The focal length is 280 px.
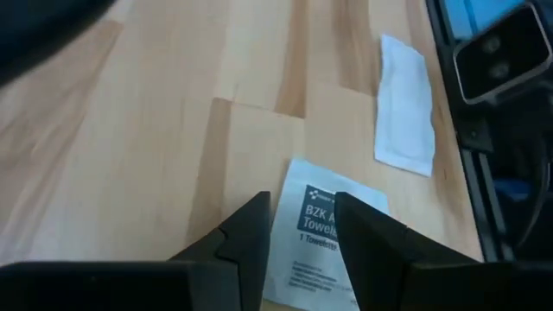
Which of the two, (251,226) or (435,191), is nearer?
(251,226)

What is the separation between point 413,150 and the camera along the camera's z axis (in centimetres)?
13.2

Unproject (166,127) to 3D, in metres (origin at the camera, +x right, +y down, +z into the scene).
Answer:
(-0.040, -0.011, 0.101)

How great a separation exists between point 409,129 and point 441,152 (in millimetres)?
19

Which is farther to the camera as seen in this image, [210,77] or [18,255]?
[210,77]

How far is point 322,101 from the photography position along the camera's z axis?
0.125m

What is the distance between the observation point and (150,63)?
0.347 ft

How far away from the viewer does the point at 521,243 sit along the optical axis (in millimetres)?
136

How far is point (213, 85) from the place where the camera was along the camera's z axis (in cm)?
11.1

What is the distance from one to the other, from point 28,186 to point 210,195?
5.3cm

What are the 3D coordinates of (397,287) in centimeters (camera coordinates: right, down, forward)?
(2.7, 2.9, 6.2)

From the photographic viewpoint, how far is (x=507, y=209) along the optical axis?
14.2cm

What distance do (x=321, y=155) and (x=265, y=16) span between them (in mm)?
69

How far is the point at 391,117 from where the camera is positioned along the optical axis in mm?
136

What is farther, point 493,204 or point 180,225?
point 493,204

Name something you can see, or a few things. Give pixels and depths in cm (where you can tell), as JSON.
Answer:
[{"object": "narrow plain white strip packet", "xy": [404, 104]}, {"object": "black frame rail", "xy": [471, 130], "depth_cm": 14.9}]

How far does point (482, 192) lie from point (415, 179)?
44 millimetres

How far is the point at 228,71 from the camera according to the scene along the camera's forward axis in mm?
115
